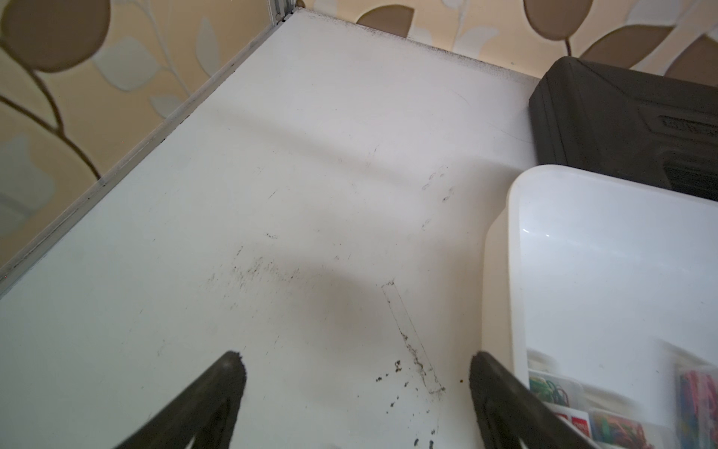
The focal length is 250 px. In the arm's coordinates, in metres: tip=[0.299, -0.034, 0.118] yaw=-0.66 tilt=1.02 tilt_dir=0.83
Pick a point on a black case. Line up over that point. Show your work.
Black case: pixel (624, 124)
Spot straight below the gripper: (341, 375)
Offset right in the picture ≈ 0.269 m
Offset up in the picture ≈ 0.200 m
Picture right, in the arm's axes = (cos(yaw), sin(yaw)) = (cos(-0.66), sin(-0.66)) = (0.790, -0.613)
Picture up, in the arm's axes = (-sin(yaw), cos(yaw)) = (0.613, 0.790)
Move = offset right × picture right + offset up × picture up = 0.269 × (0.790, -0.613) + 0.200 × (0.613, 0.790) = (0.335, -0.007) m
Target = tip + move = (0.299, -0.034) + (0.335, -0.007) = (0.634, -0.041) m
Distance to move = √(0.335² + (-0.007)²) = 0.335 m
Lined up already (within 0.02 m)? 0.335 ≥ 0.02, so no
